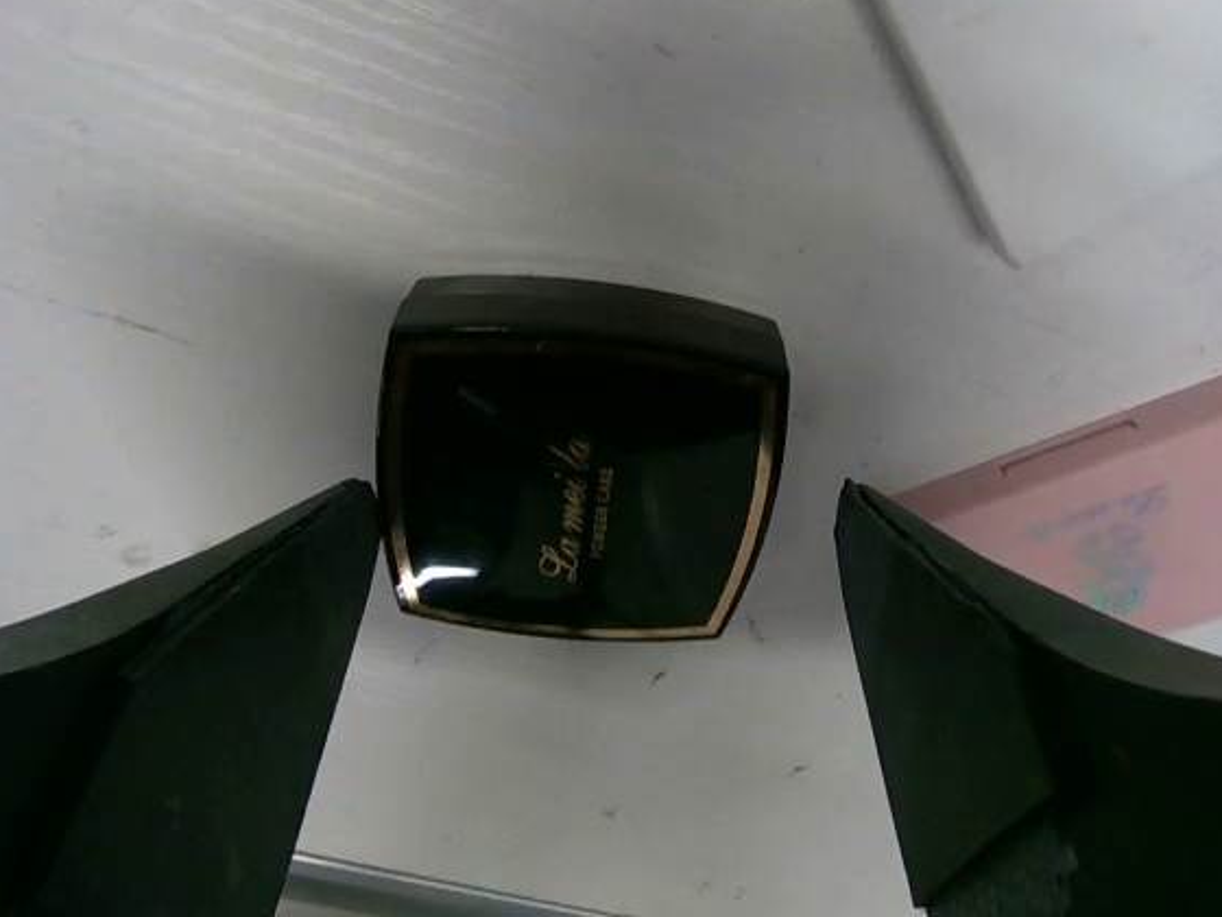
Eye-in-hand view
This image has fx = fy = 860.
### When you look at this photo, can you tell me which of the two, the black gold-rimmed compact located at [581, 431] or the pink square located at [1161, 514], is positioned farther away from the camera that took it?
The pink square.

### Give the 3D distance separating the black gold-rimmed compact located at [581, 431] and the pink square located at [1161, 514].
4.4 in.

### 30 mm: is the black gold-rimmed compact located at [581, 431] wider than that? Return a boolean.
True

